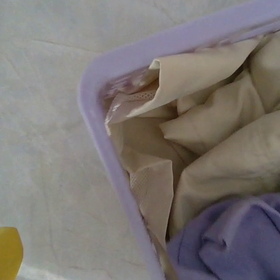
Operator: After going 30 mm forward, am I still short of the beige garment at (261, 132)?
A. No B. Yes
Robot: B.
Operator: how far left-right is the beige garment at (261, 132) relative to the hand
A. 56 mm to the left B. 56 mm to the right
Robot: B.
